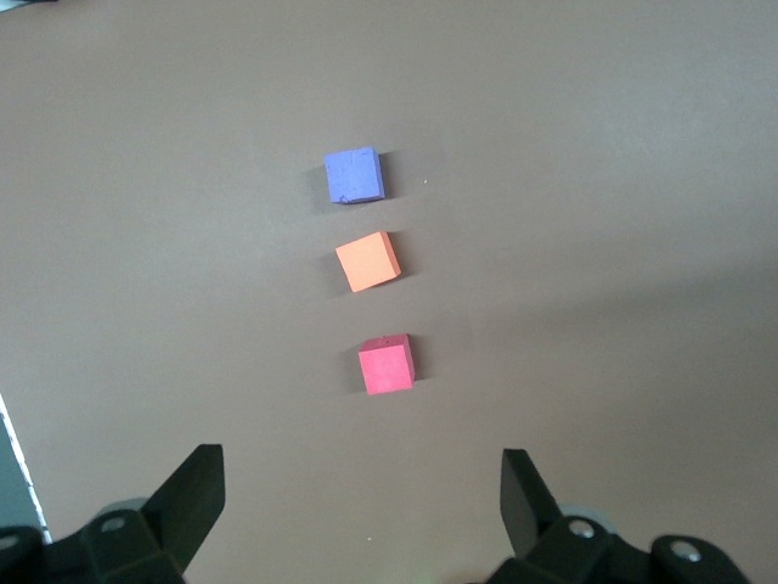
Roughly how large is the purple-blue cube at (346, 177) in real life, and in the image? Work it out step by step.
Physical span ~ 6.4 cm
Endpoints: (328, 180), (380, 172)
Span in the image = sqrt((380 - 328)**2 + (180 - 172)**2) = 53 px
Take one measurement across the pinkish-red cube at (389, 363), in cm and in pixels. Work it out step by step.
Physical span ~ 6.6 cm
Endpoints: (362, 368), (412, 360)
Span in the image = sqrt((412 - 362)**2 + (368 - 360)**2) = 51 px
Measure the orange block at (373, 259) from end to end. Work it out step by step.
Physical span ~ 6.5 cm
Endpoints: (344, 270), (393, 252)
Span in the image = sqrt((393 - 344)**2 + (270 - 252)**2) = 52 px
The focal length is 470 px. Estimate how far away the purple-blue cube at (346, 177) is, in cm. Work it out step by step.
Depth = focal length * physical span / span in the image = 470 * 6.4 / 53 = 56.8 cm
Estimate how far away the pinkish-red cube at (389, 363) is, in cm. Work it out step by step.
Depth = focal length * physical span / span in the image = 470 * 6.6 / 51 = 60.8 cm
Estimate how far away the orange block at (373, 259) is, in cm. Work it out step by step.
Depth = focal length * physical span / span in the image = 470 * 6.5 / 52 = 58.8 cm
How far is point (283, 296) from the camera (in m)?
0.666
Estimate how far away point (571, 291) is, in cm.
62.6
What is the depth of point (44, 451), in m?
0.739
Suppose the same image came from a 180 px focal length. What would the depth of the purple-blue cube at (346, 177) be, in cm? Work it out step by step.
Depth = focal length * physical span / span in the image = 180 * 6.4 / 53 = 21.7 cm
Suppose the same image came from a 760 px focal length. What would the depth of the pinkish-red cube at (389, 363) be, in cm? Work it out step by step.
Depth = focal length * physical span / span in the image = 760 * 6.6 / 51 = 98.4 cm
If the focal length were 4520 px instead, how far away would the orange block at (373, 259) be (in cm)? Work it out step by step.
Depth = focal length * physical span / span in the image = 4520 * 6.5 / 52 = 565.0 cm
